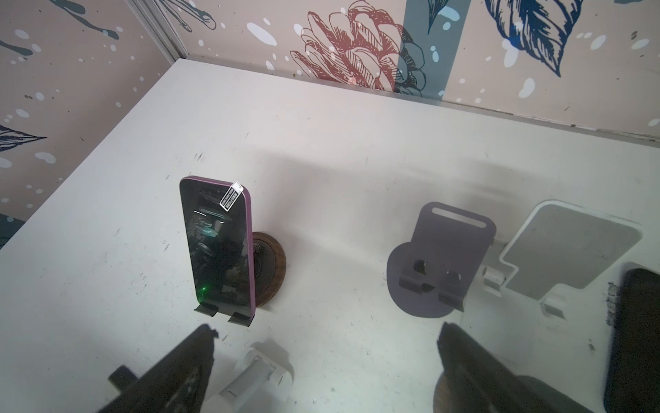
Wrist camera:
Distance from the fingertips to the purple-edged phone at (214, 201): 16.6 cm.
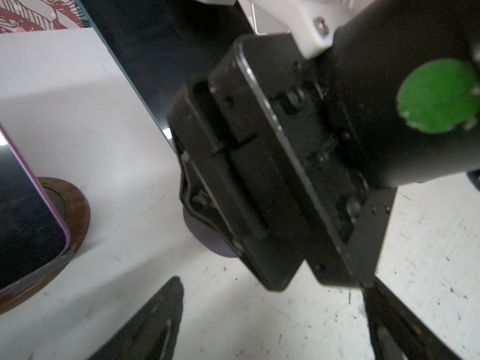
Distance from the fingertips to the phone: 13.2 cm.
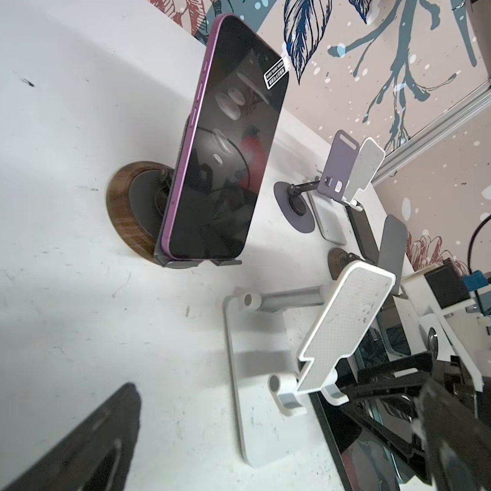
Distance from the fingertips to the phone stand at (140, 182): 18.9 cm.
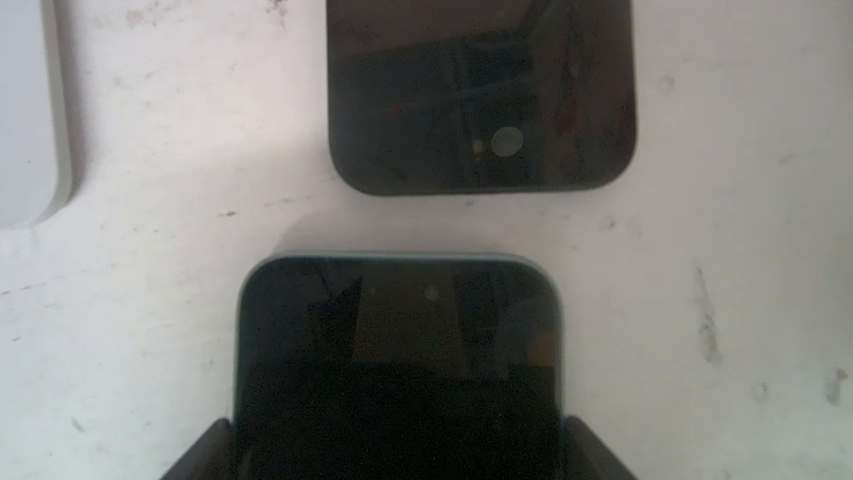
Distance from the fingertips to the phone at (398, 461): 0.6 cm.
